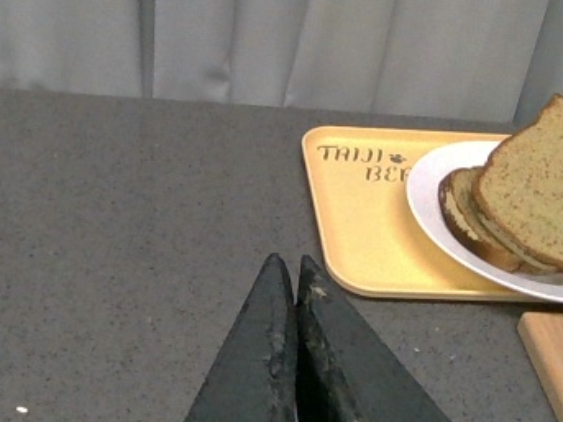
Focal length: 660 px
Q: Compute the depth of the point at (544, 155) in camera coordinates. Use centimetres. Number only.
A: 54.6
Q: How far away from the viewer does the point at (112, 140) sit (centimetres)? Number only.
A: 63.1
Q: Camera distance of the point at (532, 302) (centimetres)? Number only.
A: 52.6
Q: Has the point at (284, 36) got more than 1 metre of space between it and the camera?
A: No
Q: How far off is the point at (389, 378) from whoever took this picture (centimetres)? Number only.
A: 7.5
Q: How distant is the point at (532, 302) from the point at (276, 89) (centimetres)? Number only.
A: 33.4
